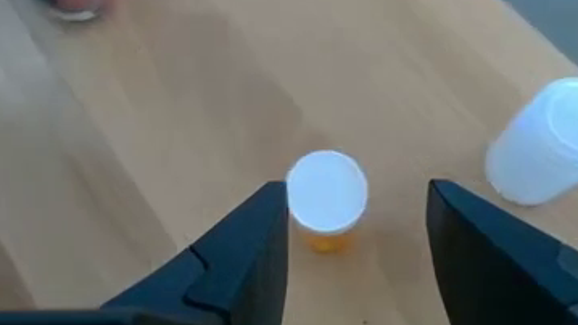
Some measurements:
(1) distance from camera to the spot at (390, 148)? Answer in a sentence.
Solution: It's 232 mm away.
(2) How long would a straight line from the small orange bottle near (326, 200) to the spot at (279, 71) be? Tell me briefly.
Solution: Approximately 99 mm.
(3) Please compute the straight-line distance between the spot at (57, 34) and the spot at (490, 5). Tell me briefly.
Solution: Around 216 mm.
(4) depth of the small orange bottle near (326, 200)
Answer in a sentence.
Solution: Its depth is about 165 mm.
(5) I'd like to know the distance between the spot at (260, 264) and the spot at (390, 148). Tell me briefly.
Solution: Approximately 165 mm.
(6) Which of these is closer to the viewer: the spot at (490, 5) or the spot at (411, 309)? Answer in a sentence.
Solution: It looks like the spot at (411, 309) is nearer.
(7) Which is the more distant of the spot at (260, 264) and the spot at (279, 71)? Answer in a sentence.
Solution: The spot at (279, 71) is more distant.
